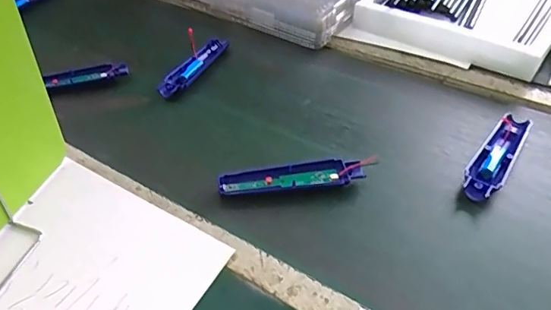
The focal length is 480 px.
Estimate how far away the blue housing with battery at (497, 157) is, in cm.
57.5
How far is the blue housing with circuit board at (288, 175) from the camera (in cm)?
56.2
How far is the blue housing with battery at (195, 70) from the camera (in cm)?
74.6
